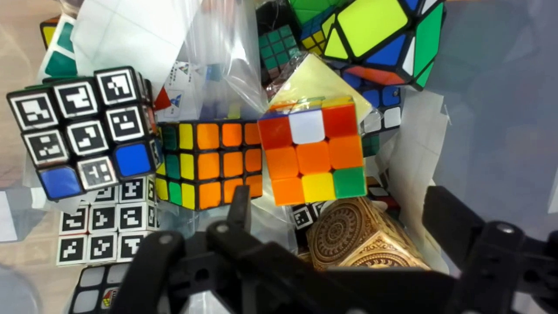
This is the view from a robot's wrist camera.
depth at the orange-faced cube at 314,159 - 18.7 cm
depth excess of point 231,147 over point 137,260 - 10.5 cm
marker-patterned cube position in the image - 82,131
orange-and-yellow black-framed cube pixel - 214,161
sensor-to-brown ornate cube distance - 22.8 cm
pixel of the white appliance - can't see any white appliance
